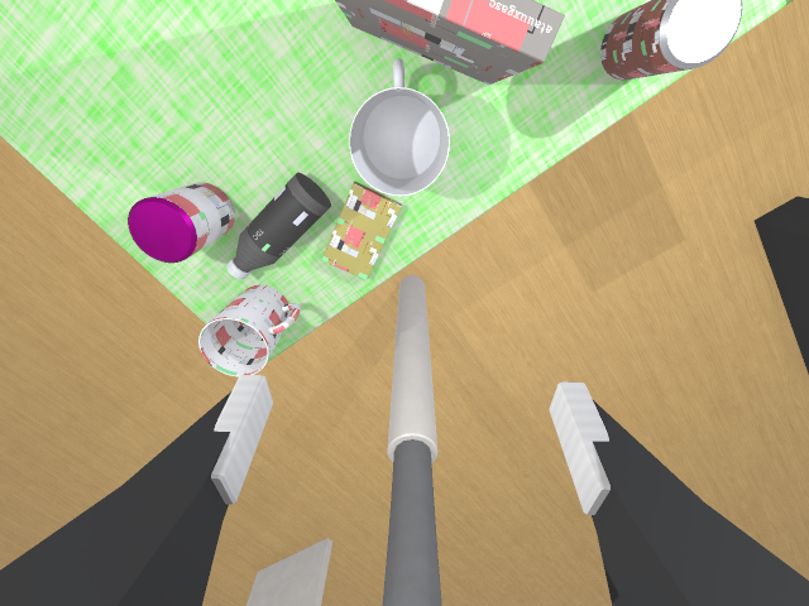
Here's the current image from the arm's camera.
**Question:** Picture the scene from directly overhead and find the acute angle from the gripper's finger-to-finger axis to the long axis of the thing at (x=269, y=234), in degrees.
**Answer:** 43 degrees

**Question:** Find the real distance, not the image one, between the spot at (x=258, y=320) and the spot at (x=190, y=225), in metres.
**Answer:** 0.134 m

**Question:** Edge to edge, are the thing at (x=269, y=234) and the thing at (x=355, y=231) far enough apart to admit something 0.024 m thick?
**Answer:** No

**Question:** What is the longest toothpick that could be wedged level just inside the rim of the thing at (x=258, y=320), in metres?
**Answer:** 0.084 m

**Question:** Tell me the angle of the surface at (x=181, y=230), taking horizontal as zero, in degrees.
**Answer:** 1 degree

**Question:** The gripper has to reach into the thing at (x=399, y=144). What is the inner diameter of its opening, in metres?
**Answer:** 0.097 m

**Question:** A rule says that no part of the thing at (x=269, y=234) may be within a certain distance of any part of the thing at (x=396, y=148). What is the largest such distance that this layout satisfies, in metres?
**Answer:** 0.070 m

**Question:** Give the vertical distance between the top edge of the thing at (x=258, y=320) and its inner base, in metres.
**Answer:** 0.107 m

